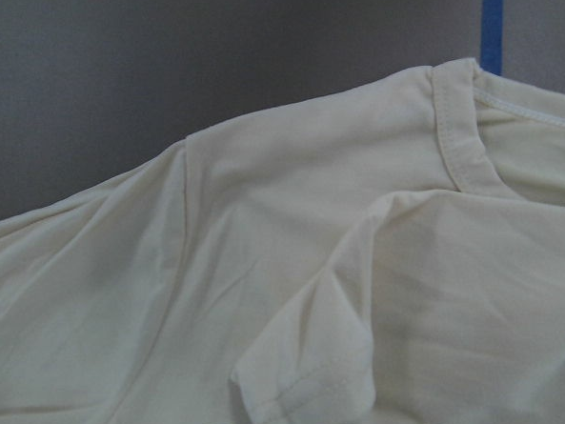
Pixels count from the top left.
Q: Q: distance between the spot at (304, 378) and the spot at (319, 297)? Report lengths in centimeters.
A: 3.2 cm
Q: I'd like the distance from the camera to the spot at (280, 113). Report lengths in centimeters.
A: 22.0 cm
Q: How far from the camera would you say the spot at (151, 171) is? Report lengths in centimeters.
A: 21.4 cm
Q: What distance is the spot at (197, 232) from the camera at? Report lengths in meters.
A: 0.210 m
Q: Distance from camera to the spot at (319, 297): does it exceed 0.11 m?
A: yes
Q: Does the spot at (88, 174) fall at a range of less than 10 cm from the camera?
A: no
